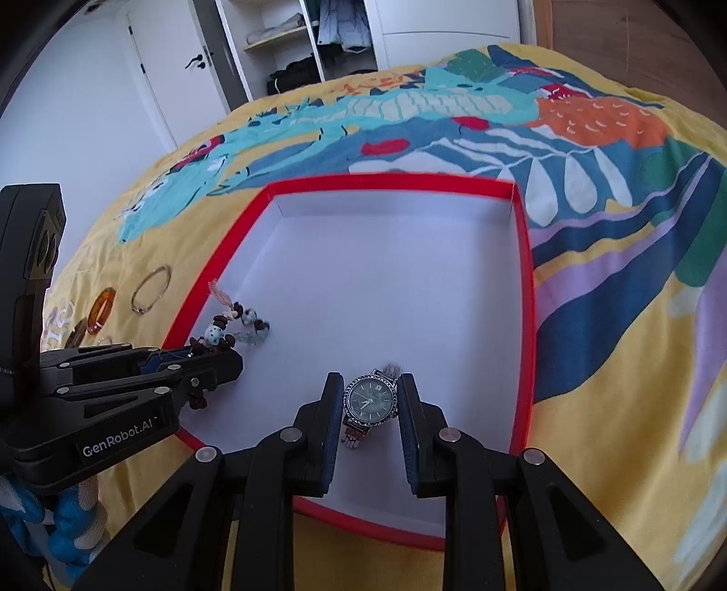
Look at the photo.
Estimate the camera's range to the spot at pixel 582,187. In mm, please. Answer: 196 mm
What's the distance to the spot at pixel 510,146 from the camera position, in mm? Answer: 262 mm
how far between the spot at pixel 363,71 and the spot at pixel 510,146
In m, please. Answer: 1.690 m
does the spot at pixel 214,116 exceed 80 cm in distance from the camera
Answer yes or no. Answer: Yes
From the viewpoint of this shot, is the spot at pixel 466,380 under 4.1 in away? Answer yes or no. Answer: No
